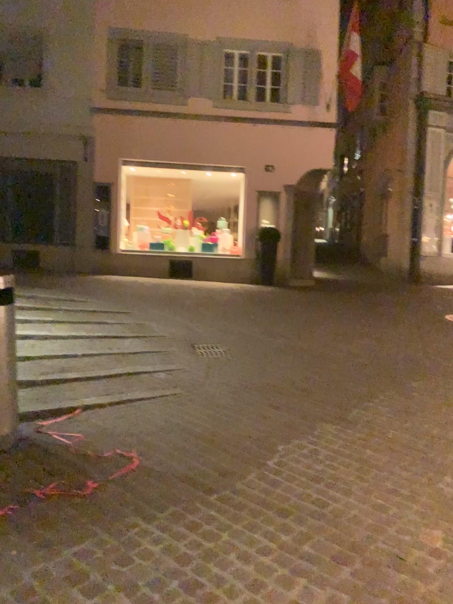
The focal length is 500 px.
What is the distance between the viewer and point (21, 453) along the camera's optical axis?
3395 mm

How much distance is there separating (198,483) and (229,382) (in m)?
1.84

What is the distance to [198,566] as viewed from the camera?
231 centimetres

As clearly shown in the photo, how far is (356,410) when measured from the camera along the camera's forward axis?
4.18 metres

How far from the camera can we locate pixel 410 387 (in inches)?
185

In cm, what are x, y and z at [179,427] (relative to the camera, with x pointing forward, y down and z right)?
(385, 101, -35)

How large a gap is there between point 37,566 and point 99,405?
6.25 ft

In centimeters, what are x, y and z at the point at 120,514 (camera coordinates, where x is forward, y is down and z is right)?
(272, 119, -57)

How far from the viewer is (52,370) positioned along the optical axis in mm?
4758

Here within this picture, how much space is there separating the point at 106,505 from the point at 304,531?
3.61ft

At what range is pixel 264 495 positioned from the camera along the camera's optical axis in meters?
2.90

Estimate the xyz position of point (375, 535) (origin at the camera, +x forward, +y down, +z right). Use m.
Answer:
(2.54, 1.21, 0.75)

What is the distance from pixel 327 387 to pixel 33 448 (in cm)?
264

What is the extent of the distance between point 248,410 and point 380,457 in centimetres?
119

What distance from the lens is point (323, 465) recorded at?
129 inches

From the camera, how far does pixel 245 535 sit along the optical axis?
8.31 feet

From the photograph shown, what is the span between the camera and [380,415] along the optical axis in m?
4.09
